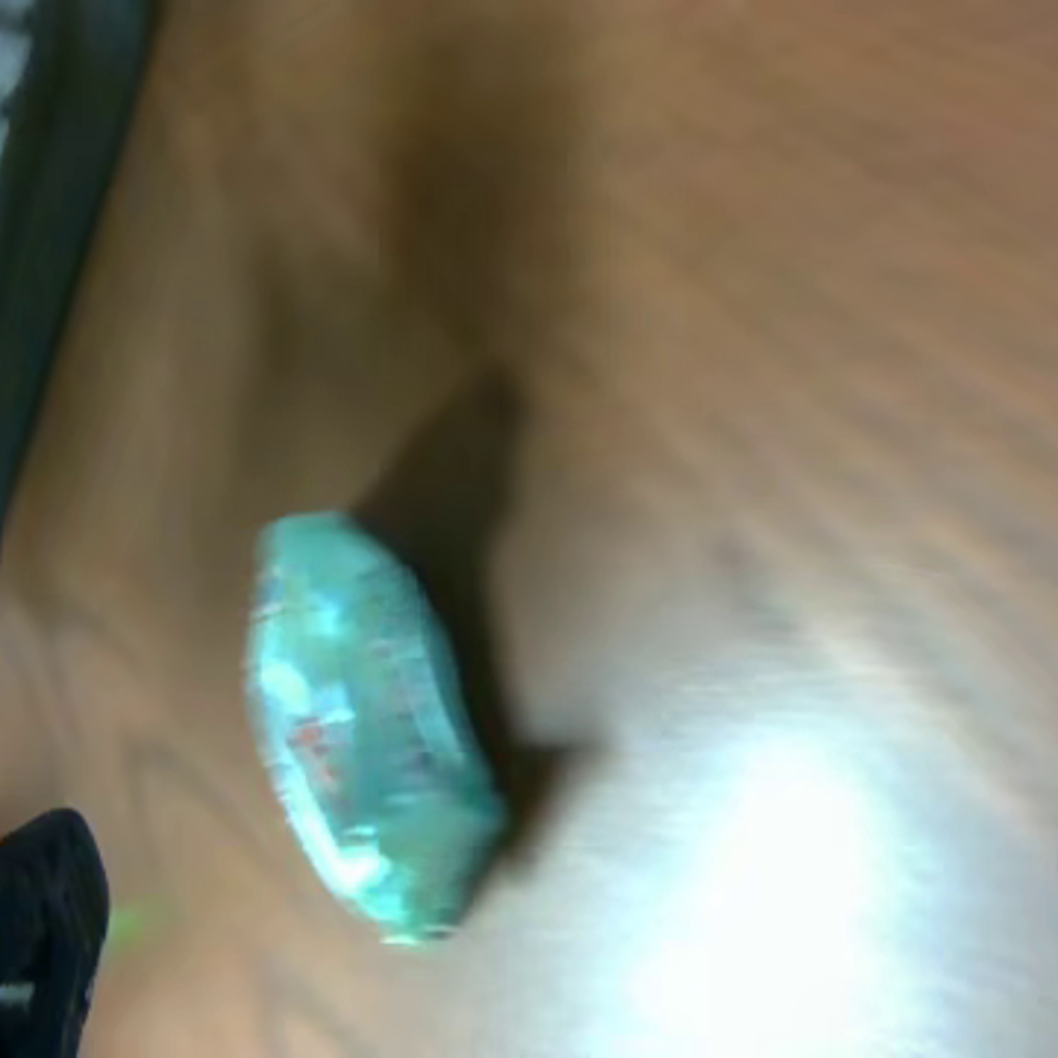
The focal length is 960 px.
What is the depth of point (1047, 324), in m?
0.172
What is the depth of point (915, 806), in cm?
18.8
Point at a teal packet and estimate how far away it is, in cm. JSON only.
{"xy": [354, 700], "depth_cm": 23.8}
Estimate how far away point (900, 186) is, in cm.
18.9
